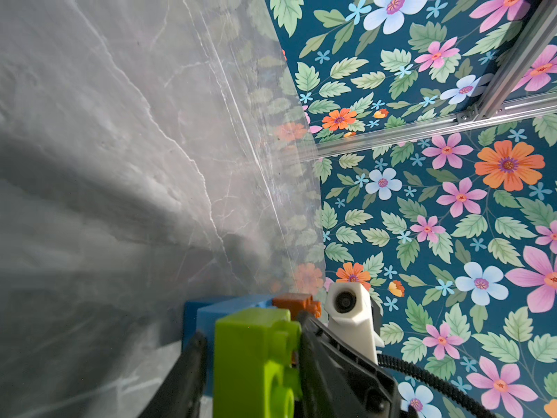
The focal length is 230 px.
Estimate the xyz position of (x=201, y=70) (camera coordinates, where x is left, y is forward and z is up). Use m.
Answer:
(0.053, 0.154, 0.087)

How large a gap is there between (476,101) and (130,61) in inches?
30.44

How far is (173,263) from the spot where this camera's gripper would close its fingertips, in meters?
0.055

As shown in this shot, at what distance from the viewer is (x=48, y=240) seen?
66 mm

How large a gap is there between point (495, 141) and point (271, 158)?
0.662 meters

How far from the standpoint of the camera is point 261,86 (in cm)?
26.7

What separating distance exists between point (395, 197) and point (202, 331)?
0.689 meters

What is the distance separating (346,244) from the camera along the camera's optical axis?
0.686 meters

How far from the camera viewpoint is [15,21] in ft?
0.206

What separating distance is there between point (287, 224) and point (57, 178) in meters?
0.258

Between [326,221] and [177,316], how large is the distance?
628 millimetres

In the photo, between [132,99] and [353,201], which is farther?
[353,201]

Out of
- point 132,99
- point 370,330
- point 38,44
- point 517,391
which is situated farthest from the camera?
point 517,391

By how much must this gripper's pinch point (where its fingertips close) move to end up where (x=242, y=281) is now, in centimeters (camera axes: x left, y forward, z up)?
(2.0, 8.8, -0.2)

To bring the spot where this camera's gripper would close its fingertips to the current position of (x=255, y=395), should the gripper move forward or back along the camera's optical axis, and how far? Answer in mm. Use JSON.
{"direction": "back", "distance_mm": 28}

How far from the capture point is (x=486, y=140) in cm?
64.4

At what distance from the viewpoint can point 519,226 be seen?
58.5 centimetres

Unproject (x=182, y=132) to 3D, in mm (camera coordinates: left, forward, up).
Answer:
(56, 129, 41)

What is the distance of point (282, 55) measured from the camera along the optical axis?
375 mm

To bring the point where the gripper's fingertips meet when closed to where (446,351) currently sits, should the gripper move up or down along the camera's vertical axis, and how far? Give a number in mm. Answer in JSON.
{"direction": "down", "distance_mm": 254}

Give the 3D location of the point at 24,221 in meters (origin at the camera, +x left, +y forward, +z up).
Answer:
(0.074, 0.061, -0.003)

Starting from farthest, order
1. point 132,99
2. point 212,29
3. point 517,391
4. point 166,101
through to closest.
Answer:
point 517,391, point 212,29, point 166,101, point 132,99

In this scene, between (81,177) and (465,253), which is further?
(465,253)

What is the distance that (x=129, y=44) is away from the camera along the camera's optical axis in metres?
0.101

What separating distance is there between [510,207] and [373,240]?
0.299 meters

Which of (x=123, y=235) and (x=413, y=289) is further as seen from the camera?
(x=413, y=289)

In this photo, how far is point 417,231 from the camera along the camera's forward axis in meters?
0.642
